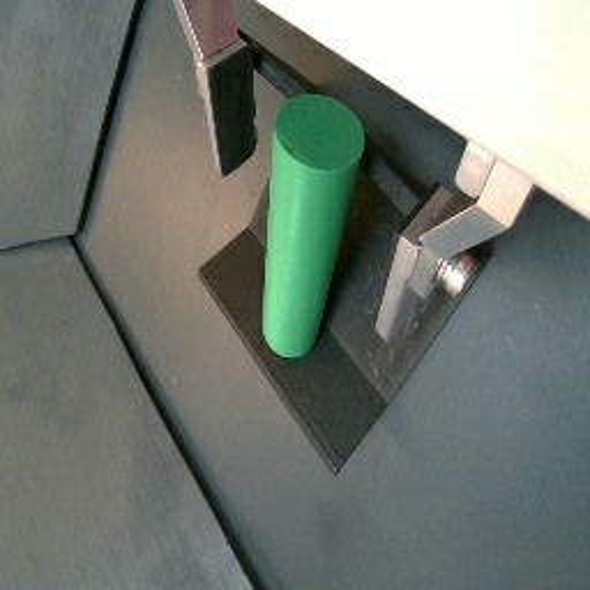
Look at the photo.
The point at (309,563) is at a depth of 237mm.
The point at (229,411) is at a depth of 267mm.
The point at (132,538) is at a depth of 265mm.
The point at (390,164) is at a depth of 139mm.
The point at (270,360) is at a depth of 200mm.
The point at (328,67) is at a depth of 205mm.
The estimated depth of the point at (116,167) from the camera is 320mm.
